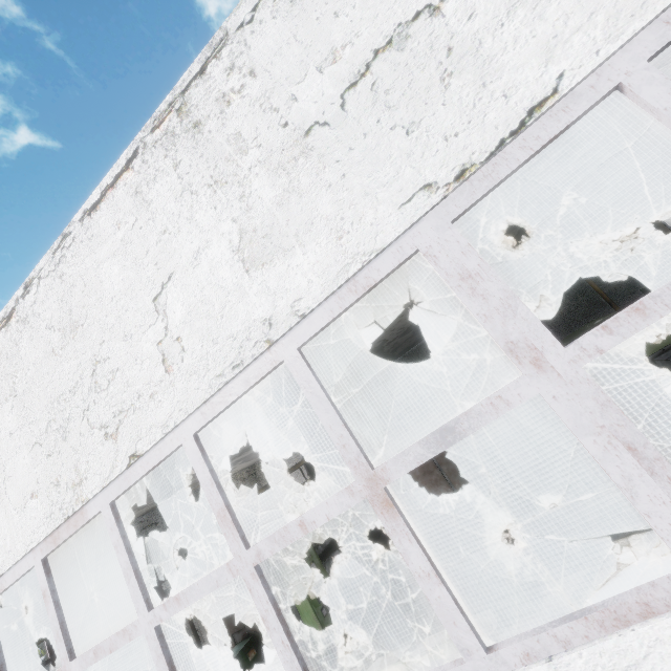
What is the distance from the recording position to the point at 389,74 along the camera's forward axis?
2.45 m

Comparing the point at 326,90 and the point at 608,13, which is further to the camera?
the point at 326,90

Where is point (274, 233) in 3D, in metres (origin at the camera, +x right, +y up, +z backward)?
(-0.50, 0.84, -2.75)

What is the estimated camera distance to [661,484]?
1.73 metres

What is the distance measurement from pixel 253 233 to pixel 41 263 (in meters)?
3.09

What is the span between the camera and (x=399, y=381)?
2041cm

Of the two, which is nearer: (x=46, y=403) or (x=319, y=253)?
(x=319, y=253)

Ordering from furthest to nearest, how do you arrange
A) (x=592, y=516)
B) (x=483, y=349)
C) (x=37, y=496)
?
1. (x=483, y=349)
2. (x=592, y=516)
3. (x=37, y=496)

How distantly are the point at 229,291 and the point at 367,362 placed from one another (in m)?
13.4

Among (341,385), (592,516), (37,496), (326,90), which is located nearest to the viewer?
(326,90)

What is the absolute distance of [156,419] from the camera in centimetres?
311

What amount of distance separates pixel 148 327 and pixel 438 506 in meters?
7.82

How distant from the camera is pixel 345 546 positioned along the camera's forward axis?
13.3 metres

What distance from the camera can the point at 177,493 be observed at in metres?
16.7

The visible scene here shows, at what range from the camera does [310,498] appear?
560 inches

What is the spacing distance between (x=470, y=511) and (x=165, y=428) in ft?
24.8

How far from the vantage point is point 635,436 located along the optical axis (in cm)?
179

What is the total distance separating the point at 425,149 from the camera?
2.30 metres

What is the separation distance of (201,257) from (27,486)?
11.3ft

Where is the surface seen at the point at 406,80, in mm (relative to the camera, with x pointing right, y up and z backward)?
(505, 1822, -2395)

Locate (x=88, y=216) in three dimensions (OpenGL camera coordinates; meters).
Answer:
(-2.75, 1.33, -3.74)

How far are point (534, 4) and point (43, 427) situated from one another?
575cm

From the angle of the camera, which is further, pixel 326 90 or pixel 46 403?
pixel 46 403
